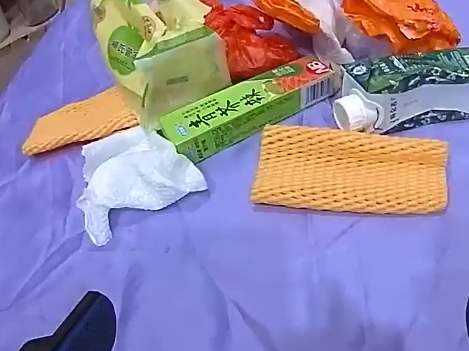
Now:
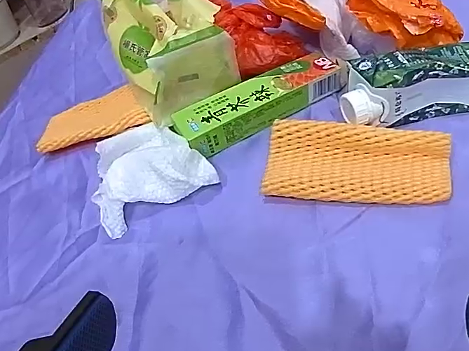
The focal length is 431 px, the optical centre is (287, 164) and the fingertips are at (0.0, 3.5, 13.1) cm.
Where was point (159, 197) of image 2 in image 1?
[144, 203]
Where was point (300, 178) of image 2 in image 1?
[291, 186]
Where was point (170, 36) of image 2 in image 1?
[159, 37]
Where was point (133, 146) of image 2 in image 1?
[120, 149]
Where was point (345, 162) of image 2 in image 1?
[338, 170]
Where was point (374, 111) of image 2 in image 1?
[368, 117]
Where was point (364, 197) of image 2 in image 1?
[358, 206]
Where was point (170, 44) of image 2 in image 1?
[158, 45]
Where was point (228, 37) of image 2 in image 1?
[219, 39]
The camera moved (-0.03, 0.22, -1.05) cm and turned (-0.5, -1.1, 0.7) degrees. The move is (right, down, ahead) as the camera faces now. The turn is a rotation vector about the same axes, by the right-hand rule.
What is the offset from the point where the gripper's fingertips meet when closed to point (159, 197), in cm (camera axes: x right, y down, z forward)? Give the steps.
In image 1: (144, 203)
Lens distortion: small
With the camera's turn undone = (144, 203) rotated by (0.5, 1.1, -0.7) degrees = (154, 201)
Shift in x = 154 − 159 = -5 px, too small to triangulate
Estimated depth ≈ 31.1 cm
Right of the camera ≈ -9.6 cm
Down from the camera ≈ 2.5 cm
From the fingertips = (right, down, depth) − fingertips = (-9.6, 2.5, 31.1) − (0.0, 3.5, 13.1) = (-9.6, -1.0, 18.0) cm
Would the fingertips close on that exact spot? no
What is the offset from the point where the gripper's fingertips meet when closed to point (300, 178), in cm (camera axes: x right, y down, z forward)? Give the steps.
In image 1: (291, 186)
Lens distortion: small
With the camera's turn undone = (291, 186) rotated by (0.5, 1.1, -0.7) degrees = (300, 182)
Shift in y = 182 − 178 = 4 px, too small to triangulate
Estimated depth ≈ 30.3 cm
Right of the camera = (x − centre x) × depth / focal length = (300 − 287) × 30.3 / 431 = 0.9 cm
Down from the camera = (y − centre y) × depth / focal length = (178 − 164) × 30.3 / 431 = 1.0 cm
From the fingertips = (right, down, depth) − fingertips = (0.9, 1.0, 30.3) − (0.0, 3.5, 13.1) = (0.9, -2.5, 17.2) cm
Would the fingertips close on that exact spot? no
